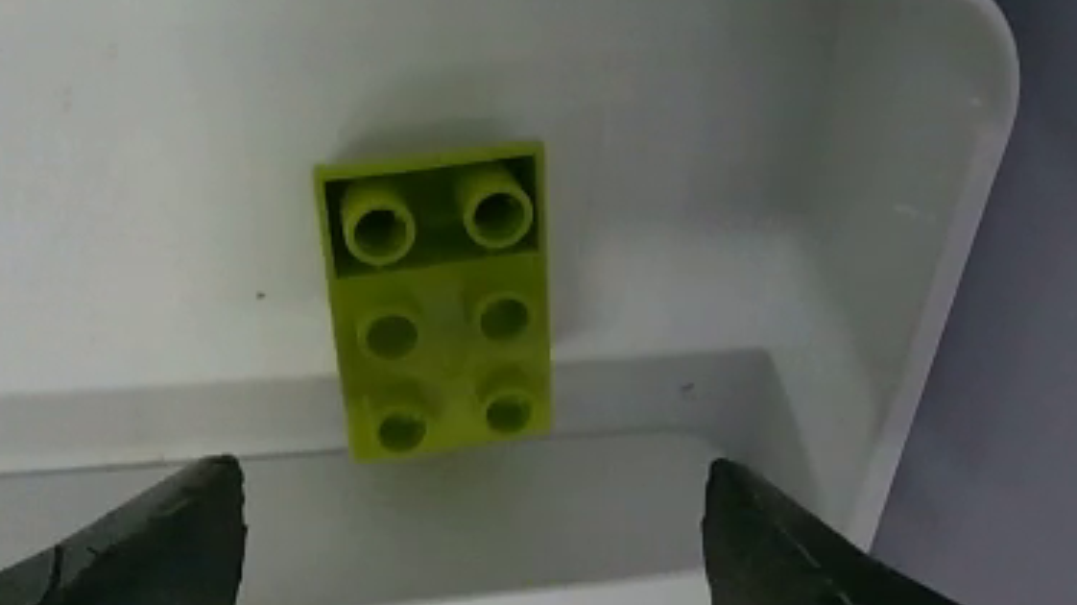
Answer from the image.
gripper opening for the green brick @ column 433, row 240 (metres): 0.030
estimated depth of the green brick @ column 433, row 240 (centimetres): 15.5
